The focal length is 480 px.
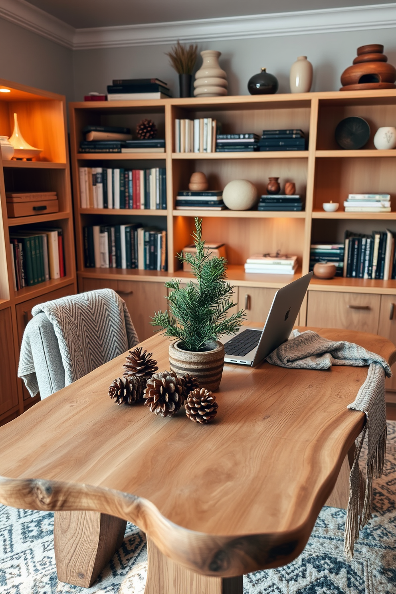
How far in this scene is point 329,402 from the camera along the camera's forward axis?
130cm

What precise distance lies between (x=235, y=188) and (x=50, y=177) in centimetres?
121

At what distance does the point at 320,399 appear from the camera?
1329 mm

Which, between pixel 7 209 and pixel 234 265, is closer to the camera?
pixel 7 209

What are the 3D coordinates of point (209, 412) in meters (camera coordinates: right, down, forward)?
(0.03, 0.28, 1.17)

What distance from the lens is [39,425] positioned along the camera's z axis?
117cm

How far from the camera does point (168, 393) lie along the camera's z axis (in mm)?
1204

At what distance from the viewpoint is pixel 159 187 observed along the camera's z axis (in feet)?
10.6

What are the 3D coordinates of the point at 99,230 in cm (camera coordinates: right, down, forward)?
(-69, -47, 341)

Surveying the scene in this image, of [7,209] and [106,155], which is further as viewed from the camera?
[106,155]

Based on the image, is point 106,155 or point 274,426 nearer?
point 274,426

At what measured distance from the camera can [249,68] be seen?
126 inches

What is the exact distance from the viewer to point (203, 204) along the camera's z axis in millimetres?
3193

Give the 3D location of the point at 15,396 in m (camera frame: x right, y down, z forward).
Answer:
(-1.01, 0.55, 2.66)

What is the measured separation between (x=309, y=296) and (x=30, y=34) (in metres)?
2.39

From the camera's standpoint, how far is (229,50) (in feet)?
10.5

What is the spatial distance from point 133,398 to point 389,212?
7.30ft

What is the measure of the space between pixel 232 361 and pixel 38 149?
2.17 metres

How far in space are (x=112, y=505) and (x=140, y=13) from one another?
3.02 metres

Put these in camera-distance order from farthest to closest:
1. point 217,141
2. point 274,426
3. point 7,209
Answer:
point 217,141 → point 7,209 → point 274,426

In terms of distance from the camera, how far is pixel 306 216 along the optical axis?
298cm

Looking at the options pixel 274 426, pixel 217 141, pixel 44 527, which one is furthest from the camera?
pixel 217 141

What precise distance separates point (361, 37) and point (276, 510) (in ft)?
10.0
